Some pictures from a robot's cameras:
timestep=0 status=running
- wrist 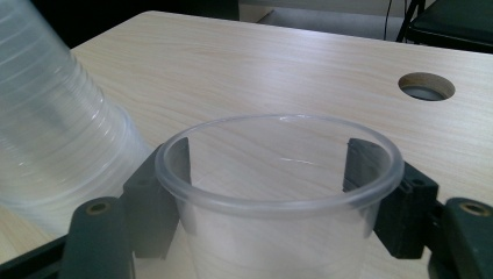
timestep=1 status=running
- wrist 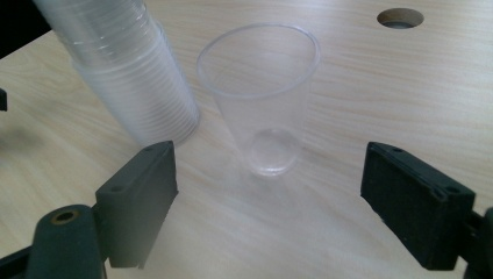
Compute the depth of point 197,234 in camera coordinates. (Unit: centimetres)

approximately 18.0 centimeters

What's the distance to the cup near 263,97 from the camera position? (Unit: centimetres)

approximately 13.3 centimeters

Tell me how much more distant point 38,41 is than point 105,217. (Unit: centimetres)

approximately 38.5 centimeters

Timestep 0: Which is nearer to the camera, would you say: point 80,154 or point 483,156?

point 80,154

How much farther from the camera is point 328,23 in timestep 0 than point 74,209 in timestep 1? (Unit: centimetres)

163.1 centimeters

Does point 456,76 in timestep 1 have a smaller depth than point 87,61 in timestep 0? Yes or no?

yes

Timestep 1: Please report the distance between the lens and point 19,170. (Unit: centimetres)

approximately 25.2 centimeters

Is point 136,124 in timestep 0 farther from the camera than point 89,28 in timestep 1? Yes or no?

yes

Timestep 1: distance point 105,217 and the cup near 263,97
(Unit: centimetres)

approximately 9.2 centimeters

